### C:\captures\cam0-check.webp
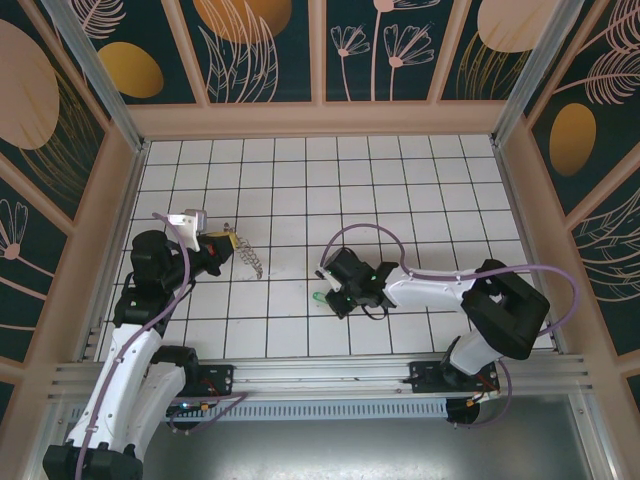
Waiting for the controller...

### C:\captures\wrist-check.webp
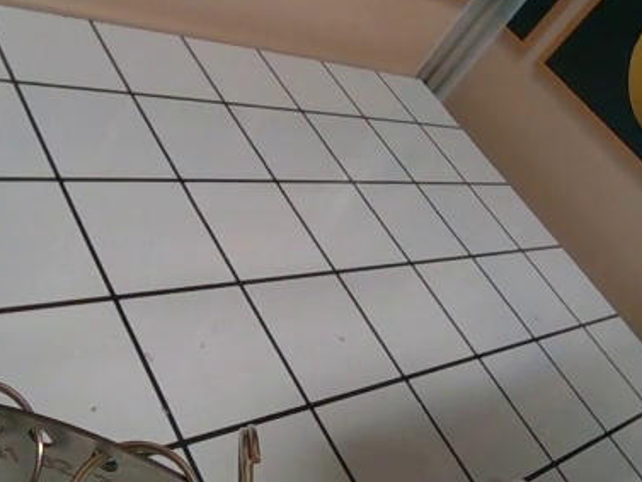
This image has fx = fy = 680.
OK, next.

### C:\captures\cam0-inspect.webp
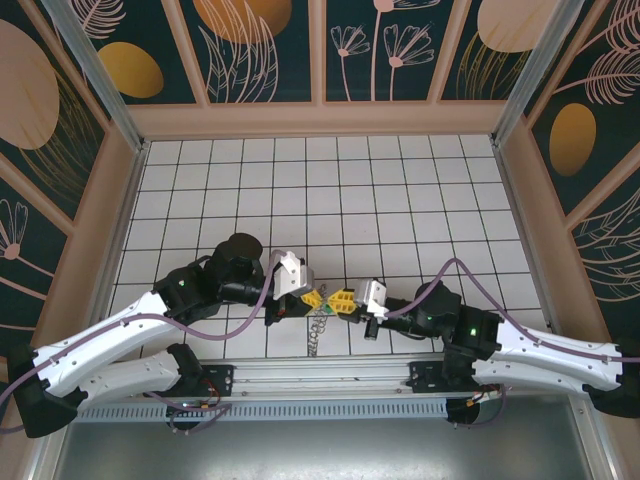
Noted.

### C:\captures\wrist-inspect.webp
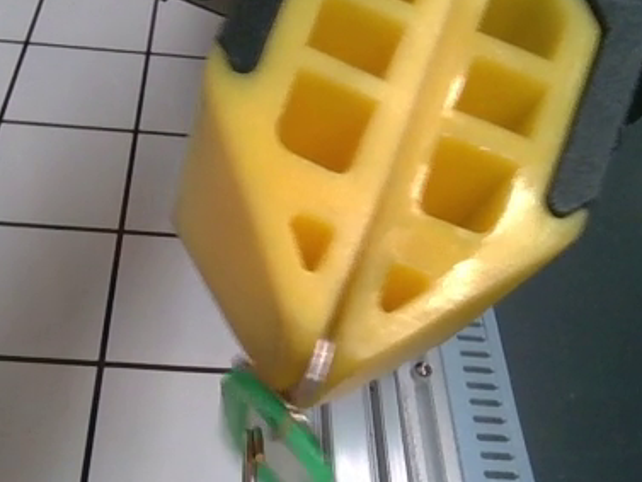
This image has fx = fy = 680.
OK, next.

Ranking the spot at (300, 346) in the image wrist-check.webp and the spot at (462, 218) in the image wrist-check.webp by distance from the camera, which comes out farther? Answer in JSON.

{"estimate": "spot at (462, 218) in the image wrist-check.webp"}

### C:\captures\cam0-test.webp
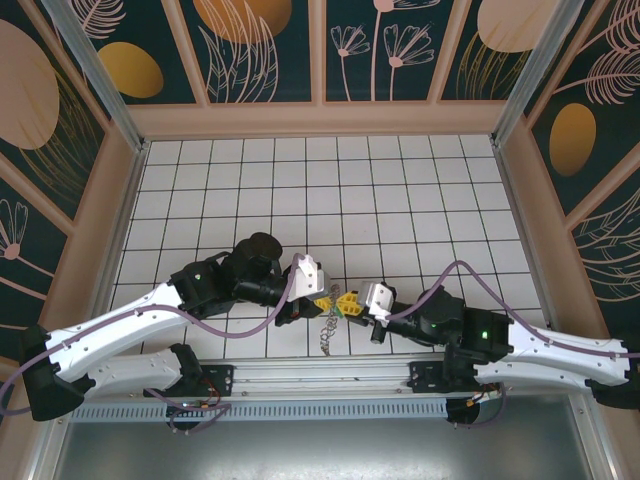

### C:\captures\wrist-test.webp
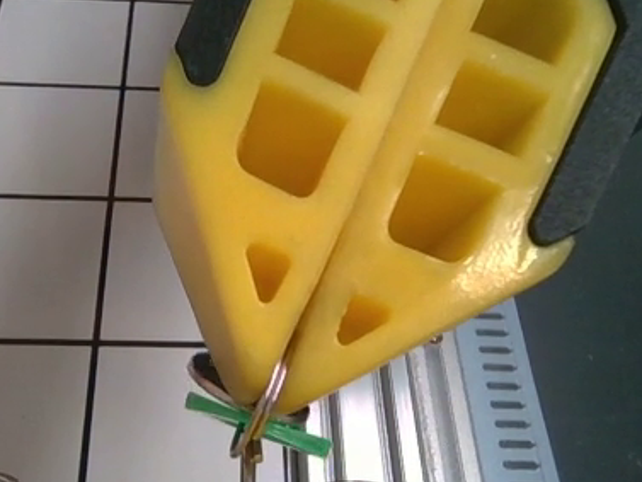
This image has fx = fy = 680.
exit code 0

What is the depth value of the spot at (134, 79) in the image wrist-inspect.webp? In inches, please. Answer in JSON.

{"estimate_in": 21.0}

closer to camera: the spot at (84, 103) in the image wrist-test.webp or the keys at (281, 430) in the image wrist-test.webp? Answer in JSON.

{"estimate": "keys at (281, 430) in the image wrist-test.webp"}

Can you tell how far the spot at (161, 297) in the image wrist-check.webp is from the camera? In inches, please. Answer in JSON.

{"estimate_in": 16.4}

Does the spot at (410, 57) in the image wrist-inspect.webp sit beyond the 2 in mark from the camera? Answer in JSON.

{"estimate": true}

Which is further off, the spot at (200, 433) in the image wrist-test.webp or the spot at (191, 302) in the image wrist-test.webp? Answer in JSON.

{"estimate": "spot at (200, 433) in the image wrist-test.webp"}

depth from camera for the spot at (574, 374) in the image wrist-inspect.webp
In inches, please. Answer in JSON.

{"estimate_in": 16.6}

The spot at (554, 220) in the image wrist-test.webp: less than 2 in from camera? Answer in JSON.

{"estimate": false}

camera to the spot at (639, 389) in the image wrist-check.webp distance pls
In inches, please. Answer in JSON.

{"estimate_in": 27.2}

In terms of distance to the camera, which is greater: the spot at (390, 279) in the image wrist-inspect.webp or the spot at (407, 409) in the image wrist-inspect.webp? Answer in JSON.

{"estimate": "spot at (407, 409) in the image wrist-inspect.webp"}

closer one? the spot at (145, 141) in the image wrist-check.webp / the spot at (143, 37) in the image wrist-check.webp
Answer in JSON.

{"estimate": "spot at (145, 141) in the image wrist-check.webp"}

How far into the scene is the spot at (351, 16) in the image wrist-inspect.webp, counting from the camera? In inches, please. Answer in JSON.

{"estimate_in": 3.4}

